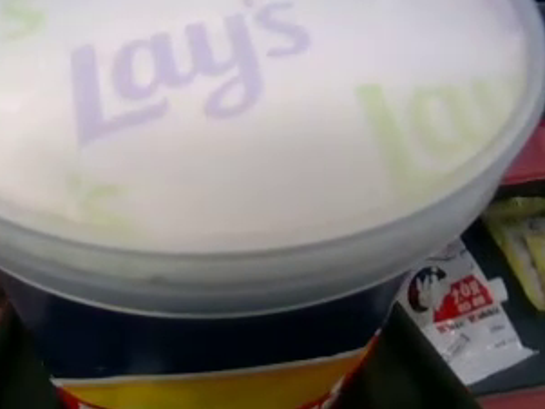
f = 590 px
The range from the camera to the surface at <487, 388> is 74.0 cm.
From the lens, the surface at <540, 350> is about 78.9 cm away.
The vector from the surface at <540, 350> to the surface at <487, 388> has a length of 9.6 cm.
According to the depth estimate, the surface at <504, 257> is 89.0 cm from the camera.
